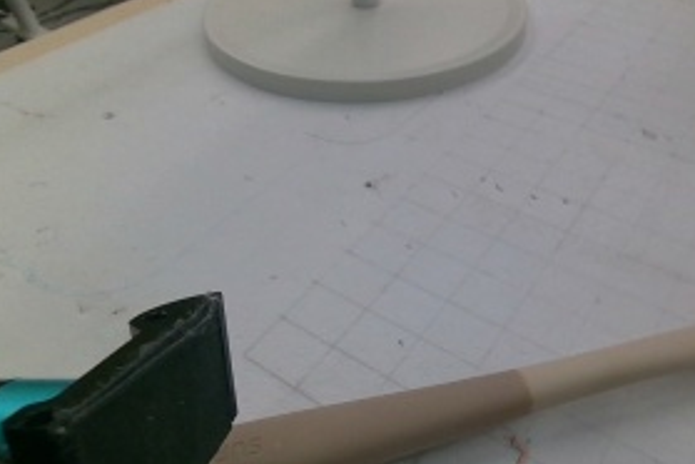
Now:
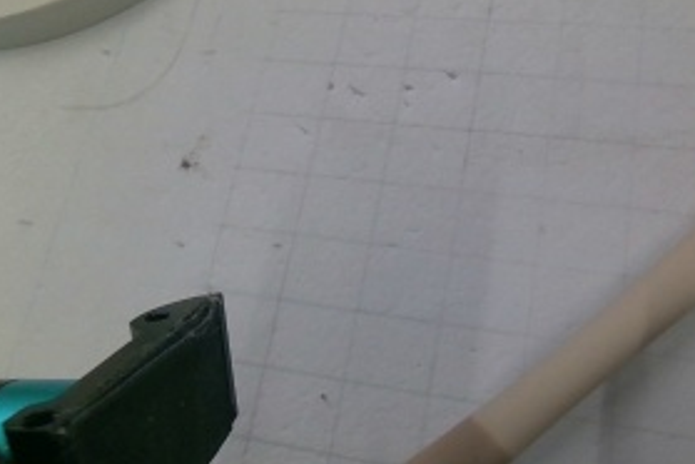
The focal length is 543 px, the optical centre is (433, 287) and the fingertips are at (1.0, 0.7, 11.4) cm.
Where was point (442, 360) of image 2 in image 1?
[497, 351]
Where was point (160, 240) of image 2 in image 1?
[330, 217]
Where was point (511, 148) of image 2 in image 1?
[592, 251]
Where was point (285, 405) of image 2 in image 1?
[370, 336]
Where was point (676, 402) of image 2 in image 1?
[666, 442]
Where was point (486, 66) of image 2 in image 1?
[590, 204]
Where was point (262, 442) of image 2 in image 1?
[342, 353]
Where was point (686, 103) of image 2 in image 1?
out of view
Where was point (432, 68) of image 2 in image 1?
[554, 193]
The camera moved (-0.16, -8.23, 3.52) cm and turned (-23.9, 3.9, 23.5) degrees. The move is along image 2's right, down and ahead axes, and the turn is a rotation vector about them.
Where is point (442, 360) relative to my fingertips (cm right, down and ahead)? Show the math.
Match in image 1: (497, 351)
Lens distortion: small
Without the rotation = (497, 351) rotated by (23.9, -3.9, -23.5) degrees = (436, 101)
Shift in y = 101 - 360 = -259 px
Pixels from centre = 101 - 287 = -186 px
Depth = (focal length * move down - pixels from centre * move ahead) / shift = (543 * (-8.23) - (-186) * 3.52) / (-259) = (-4468.89 - (-654.72)) / (-259) = -3814.17 / (-259) = 14.7 cm
Right of the camera = (x - centre x) * depth / focal length = (442 - 433) * 14.7 / 543 = 0.2 cm
Down from the camera = (y - centre y) * depth / focal length = (360 - 287) * 14.7 / 543 = 2.0 cm
Offset = (right, down, depth) - fingertips = (0.2, 2.0, 14.7) - (1.0, 0.7, 11.4) = (-0.8, 1.3, 3.3) cm
Between the fingers? no
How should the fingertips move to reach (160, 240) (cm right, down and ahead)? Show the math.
Match in image 1: (330, 217)
Lens distortion: small
Without the rotation = (330, 217) rotated by (23.9, -3.9, -23.5) degrees = (201, 29)
Shift in y = 29 - 240 = -211 px
Pixels from centre = 29 - 287 = -258 px
Depth = (focal length * move down - pixels from centre * move ahead) / shift = (543 * (-8.23) - (-258) * 3.52) / (-211) = (-4468.89 - (-908.16)) / (-211) = -3560.73 / (-211) = 16.9 cm
Right of the camera = (x - centre x) * depth / focal length = (160 - 433) * 16.9 / 543 = -8.5 cm
Down from the camera = (y - centre y) * depth / focal length = (240 - 287) * 16.9 / 543 = -1.5 cm
Offset = (right, down, depth) - fingertips = (-8.5, -1.5, 16.9) - (1.0, 0.7, 11.4) = (-9.5, -2.2, 5.5) cm
Between the fingers? no
